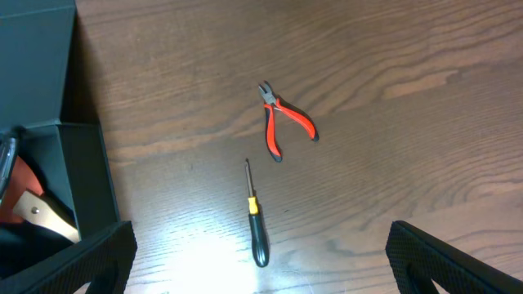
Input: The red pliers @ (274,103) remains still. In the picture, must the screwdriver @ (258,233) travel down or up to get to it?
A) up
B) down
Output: A
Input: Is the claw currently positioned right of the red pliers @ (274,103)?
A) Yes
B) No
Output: B
